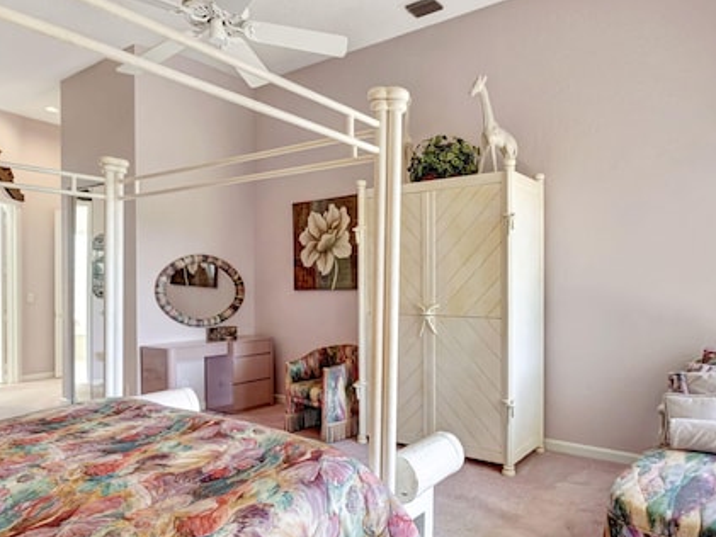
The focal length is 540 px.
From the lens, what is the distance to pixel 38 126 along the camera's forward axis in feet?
22.9

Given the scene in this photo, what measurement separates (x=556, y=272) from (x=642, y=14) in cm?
171

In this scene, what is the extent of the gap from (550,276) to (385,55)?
234 centimetres

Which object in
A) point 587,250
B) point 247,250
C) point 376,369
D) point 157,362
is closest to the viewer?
point 376,369

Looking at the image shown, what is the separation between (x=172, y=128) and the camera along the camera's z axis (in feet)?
16.7

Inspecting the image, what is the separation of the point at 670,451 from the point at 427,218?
2.02m

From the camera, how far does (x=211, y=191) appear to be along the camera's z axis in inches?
209

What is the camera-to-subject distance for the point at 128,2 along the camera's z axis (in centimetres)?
417

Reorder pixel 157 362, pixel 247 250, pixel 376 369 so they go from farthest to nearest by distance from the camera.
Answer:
pixel 247 250 > pixel 157 362 > pixel 376 369

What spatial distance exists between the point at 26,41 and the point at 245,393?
3405 millimetres

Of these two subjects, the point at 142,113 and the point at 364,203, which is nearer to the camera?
the point at 364,203

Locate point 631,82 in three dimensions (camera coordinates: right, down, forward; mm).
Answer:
(1743, -1183, 3308)

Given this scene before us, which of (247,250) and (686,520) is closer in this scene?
(686,520)

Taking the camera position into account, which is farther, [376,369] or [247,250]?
[247,250]

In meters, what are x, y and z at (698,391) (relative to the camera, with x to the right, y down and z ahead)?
(1.75, 0.63, 2.57)

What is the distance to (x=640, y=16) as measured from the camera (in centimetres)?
329

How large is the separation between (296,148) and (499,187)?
161 centimetres

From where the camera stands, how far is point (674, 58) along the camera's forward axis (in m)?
3.15

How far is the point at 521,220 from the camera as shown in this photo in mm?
3339

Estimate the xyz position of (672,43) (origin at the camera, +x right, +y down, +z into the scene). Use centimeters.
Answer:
(192, -138, 316)

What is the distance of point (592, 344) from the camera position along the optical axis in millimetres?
3421

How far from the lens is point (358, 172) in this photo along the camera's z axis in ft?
15.6

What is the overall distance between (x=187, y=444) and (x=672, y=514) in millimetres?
1707
